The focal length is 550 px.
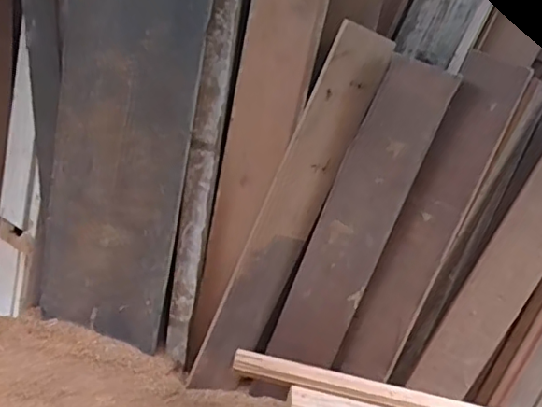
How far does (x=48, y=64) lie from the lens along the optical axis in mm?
1096

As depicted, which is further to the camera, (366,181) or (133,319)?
(133,319)

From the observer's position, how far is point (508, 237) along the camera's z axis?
99.4cm

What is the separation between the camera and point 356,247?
41.47 inches

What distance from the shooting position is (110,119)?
1.036 metres

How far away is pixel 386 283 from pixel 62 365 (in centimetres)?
70.1

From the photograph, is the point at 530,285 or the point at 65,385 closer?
the point at 530,285

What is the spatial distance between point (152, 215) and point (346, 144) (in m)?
0.407

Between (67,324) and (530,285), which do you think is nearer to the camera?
(530,285)

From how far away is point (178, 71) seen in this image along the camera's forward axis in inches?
39.25

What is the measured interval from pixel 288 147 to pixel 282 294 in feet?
1.000

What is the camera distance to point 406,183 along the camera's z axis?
3.285 feet

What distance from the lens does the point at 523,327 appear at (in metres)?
1.065

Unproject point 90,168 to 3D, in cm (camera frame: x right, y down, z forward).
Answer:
(-36.0, -7.0, 110.0)

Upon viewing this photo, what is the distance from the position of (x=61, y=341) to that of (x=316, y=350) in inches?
21.83

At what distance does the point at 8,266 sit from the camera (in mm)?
1259

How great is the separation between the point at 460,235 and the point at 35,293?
0.907 m

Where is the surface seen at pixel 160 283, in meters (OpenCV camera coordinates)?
(-0.232, 0.167, 1.159)

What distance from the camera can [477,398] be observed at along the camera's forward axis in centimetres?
112.1

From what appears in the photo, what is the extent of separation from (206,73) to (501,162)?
549 mm

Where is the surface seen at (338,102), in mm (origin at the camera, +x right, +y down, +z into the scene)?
(120, -180, 982)
